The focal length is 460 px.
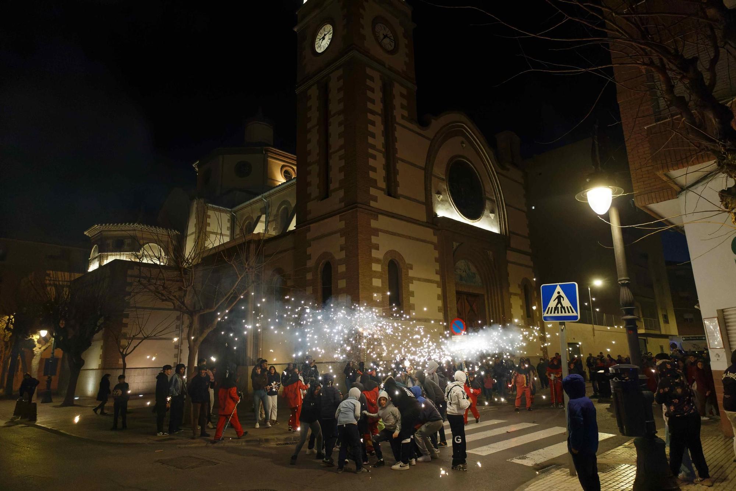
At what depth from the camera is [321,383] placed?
31.5 feet

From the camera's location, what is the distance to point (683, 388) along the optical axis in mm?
6449

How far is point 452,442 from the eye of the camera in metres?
8.66

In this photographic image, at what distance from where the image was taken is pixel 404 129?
21.6m

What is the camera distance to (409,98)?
2250cm

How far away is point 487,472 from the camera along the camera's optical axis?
7805 mm

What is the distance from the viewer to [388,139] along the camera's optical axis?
2081 cm

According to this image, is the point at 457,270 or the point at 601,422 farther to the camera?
the point at 457,270

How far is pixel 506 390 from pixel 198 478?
1592cm

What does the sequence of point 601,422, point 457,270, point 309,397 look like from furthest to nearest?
point 457,270 > point 601,422 > point 309,397

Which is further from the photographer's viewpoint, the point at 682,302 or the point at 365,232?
the point at 682,302

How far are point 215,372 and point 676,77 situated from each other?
75.1 feet

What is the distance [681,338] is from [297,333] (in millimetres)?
37741

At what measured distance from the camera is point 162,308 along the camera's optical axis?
25.3m

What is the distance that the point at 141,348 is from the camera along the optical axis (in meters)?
24.3

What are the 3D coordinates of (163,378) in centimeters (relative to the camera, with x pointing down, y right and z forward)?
(379, -583, 1316)

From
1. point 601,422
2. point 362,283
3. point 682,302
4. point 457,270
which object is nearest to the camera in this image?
point 601,422

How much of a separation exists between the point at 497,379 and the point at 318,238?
9.56 meters

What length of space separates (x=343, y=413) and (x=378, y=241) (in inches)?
430

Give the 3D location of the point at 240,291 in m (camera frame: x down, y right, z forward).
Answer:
(2.19, -6.06, 22.02)

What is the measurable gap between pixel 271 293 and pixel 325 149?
23.7 ft

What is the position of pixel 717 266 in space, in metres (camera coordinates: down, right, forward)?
(0.43, 7.05, 9.33)
